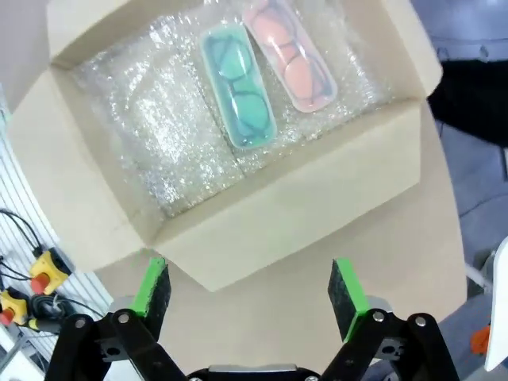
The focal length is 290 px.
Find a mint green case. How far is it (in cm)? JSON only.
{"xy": [226, 49], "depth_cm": 33.3}
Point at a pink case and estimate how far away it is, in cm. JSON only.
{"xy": [300, 67], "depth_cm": 33.8}
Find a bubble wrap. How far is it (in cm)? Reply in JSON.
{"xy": [147, 85], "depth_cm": 34.5}
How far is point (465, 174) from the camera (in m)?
1.269
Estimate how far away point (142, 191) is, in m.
0.355
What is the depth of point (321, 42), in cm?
33.6
